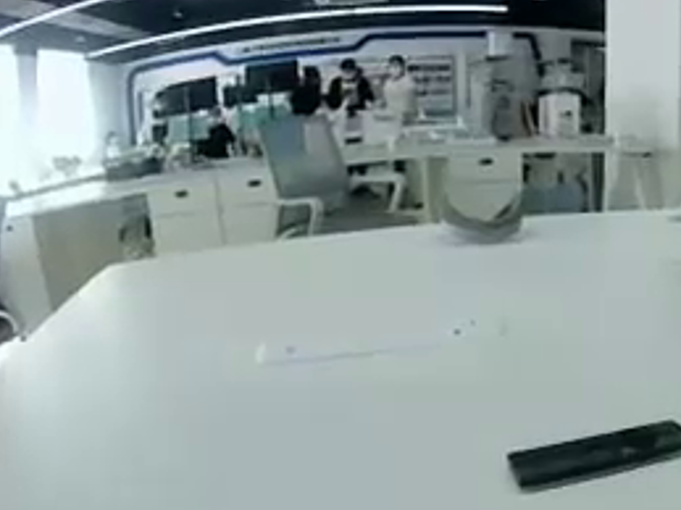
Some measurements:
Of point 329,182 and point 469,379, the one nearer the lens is point 469,379.
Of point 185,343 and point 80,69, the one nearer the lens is point 185,343.
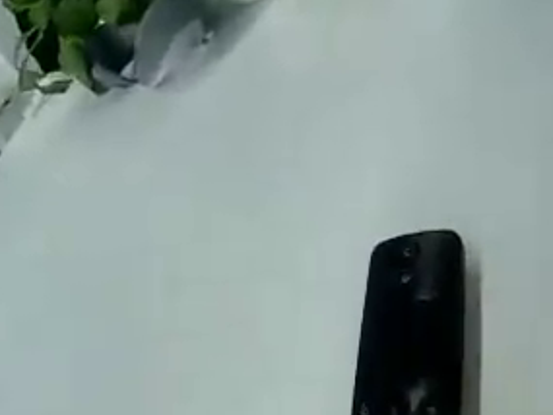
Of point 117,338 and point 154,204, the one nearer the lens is point 117,338.
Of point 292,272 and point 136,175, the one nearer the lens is point 292,272.
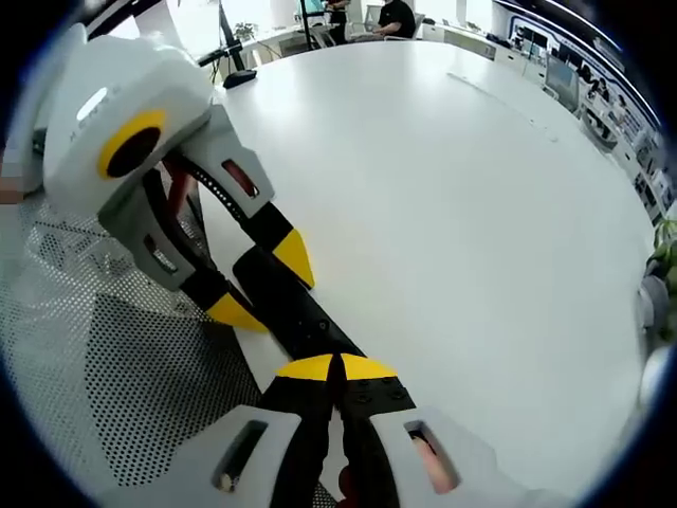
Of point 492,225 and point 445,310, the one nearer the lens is point 445,310.
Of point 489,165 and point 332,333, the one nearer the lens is point 332,333.
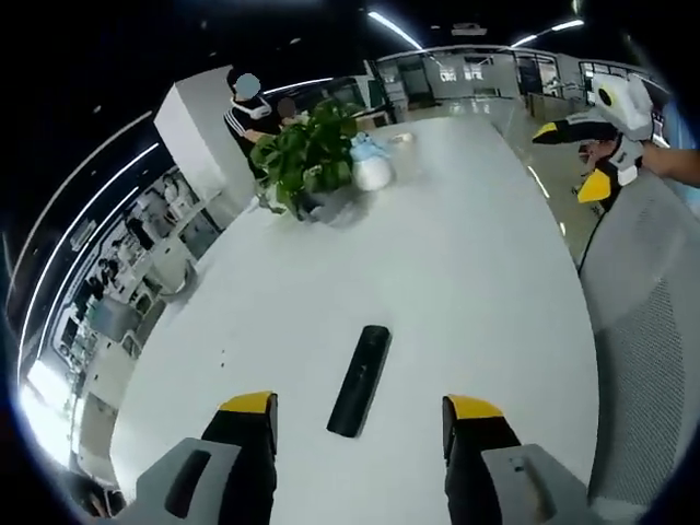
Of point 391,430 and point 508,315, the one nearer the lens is point 391,430.
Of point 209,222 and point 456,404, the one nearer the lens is point 456,404.
